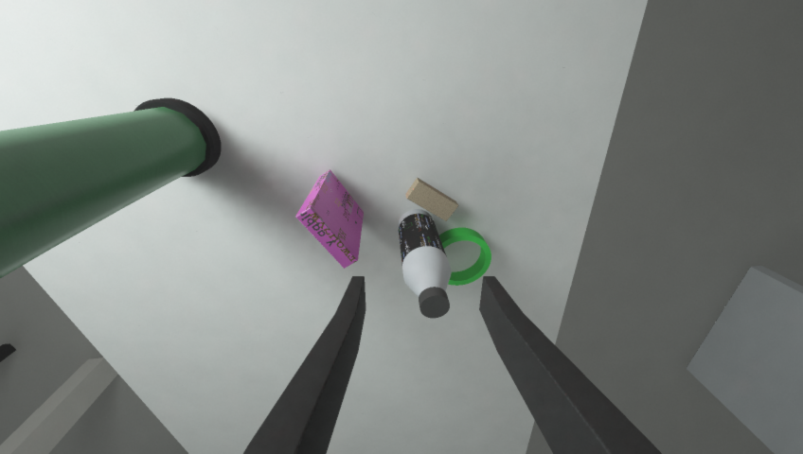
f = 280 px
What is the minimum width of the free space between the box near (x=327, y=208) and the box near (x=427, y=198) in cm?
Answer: 6.6
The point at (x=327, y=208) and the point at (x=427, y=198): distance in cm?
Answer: 14.6
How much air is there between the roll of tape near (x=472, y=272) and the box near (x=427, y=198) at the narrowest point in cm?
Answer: 2.5
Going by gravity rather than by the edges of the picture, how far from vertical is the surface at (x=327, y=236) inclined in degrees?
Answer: 89
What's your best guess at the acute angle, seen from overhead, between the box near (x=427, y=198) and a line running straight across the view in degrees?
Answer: 33
